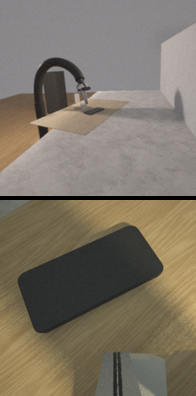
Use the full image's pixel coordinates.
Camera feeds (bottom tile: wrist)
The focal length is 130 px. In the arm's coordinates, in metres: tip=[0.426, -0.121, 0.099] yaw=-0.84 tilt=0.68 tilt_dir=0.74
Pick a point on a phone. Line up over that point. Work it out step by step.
Phone: pixel (87, 278)
Going straight down, the gripper lands at: (117, 349)
Error right in the image ≈ -0.030 m
Error up in the image ≈ 0.078 m
Image right, in the arm's axes = (cos(yaw), sin(yaw)) = (cos(-0.84), sin(-0.84)) = (0.667, -0.745)
Image up, in the arm's axes = (-sin(yaw), cos(yaw)) = (0.745, 0.667)
Move = error right · image right + error up · image up = -0.030 · (0.667, -0.745) + 0.078 · (0.745, 0.667) = (0.038, 0.074) m
Goal = tip + move = (0.426, -0.121) + (0.038, 0.074) = (0.464, -0.047) m
Distance to move = √(0.038² + 0.074²) = 0.083 m
Lined up before the move (within 0.02 m)? 0.083 ≥ 0.02, so no
